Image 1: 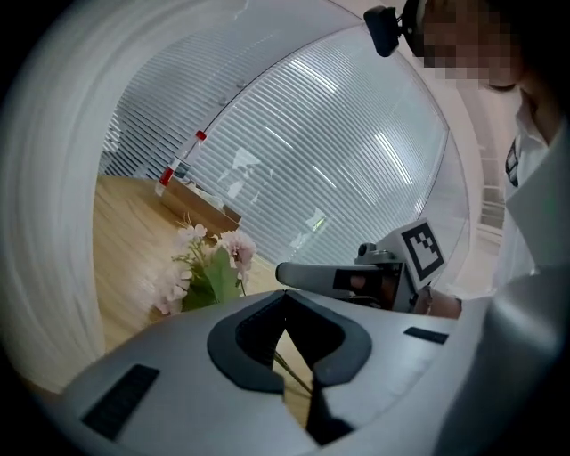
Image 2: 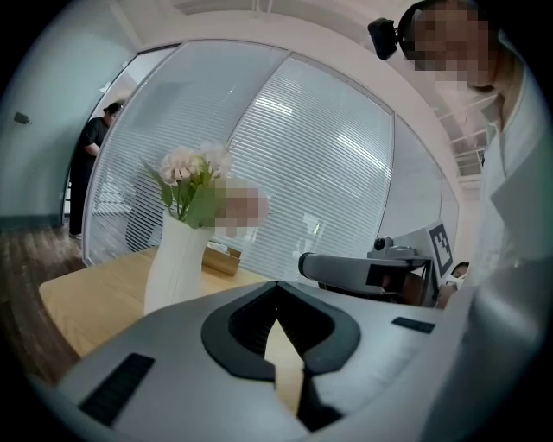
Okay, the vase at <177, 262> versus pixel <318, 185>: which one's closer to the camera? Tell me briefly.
The vase at <177, 262>, by the look of it.
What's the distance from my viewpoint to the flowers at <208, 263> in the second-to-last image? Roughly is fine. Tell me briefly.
13 centimeters from the camera.
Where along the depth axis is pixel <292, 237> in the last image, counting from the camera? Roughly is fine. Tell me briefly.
Maybe 69 centimeters.
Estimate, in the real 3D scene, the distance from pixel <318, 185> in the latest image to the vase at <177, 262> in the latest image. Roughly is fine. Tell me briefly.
Approximately 71 centimeters.
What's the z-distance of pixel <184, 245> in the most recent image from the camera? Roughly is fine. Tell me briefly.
That's 14 centimeters.
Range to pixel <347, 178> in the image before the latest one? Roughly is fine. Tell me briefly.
Looks like 52 centimeters.
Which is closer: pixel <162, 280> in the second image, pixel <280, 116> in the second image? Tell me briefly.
Pixel <162, 280> in the second image is closer.
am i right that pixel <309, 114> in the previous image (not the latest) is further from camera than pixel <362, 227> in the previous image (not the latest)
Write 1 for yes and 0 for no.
0
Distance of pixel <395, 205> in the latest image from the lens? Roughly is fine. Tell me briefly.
Pixel <395, 205> in the latest image sits about 79 centimeters away.
